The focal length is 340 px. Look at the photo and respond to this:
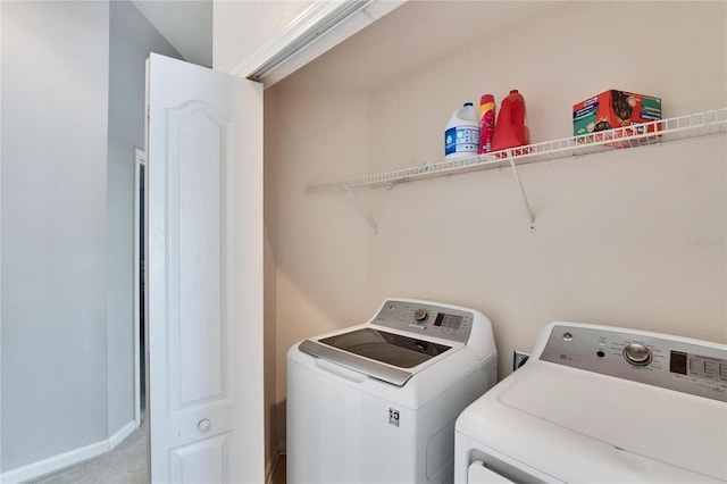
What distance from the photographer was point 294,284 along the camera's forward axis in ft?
7.77

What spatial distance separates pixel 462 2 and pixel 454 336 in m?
1.47

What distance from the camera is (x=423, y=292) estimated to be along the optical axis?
1.94m

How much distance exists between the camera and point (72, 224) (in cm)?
219

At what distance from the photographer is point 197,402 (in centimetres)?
128

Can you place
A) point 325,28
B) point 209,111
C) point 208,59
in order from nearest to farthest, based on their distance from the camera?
point 325,28
point 209,111
point 208,59

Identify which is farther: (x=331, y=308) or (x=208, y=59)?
(x=208, y=59)

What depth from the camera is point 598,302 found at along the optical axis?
1334mm

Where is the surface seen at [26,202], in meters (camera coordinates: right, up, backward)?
(-2.04, 0.24, -2.04)

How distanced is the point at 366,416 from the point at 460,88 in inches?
64.2

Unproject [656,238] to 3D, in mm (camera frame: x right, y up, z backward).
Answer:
(1044, 14, -1202)

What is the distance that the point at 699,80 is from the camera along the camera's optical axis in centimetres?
112

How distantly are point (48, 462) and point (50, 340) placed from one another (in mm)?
776

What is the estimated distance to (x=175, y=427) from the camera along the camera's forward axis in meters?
1.23

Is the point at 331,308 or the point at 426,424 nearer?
the point at 426,424

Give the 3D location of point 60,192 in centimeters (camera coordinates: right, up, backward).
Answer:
(-193, 31, -214)

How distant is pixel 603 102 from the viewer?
110 cm

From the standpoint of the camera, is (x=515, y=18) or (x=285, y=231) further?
(x=285, y=231)

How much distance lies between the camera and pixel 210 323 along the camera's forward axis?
129cm

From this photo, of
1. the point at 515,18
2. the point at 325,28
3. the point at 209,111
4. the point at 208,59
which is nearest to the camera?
the point at 325,28

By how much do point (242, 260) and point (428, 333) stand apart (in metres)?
0.93

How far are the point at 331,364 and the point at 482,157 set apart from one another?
39.8 inches

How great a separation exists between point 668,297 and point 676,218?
27 cm
